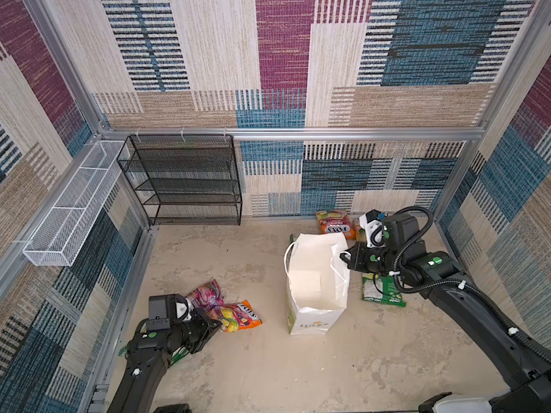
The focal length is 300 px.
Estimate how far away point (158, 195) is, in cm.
114.8
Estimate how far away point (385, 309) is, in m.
0.976
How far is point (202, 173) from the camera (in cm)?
111.8
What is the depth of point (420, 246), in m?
0.592
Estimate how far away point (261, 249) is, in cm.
113.9
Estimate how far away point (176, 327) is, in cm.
69.3
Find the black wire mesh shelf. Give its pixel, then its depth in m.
(180, 181), 1.135 m
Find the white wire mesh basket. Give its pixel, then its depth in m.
(49, 244), 0.702 m
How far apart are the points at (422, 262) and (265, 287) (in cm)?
58.4
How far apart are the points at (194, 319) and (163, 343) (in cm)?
17.7
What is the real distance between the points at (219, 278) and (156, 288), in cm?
21.4
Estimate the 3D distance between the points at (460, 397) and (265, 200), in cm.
89.2
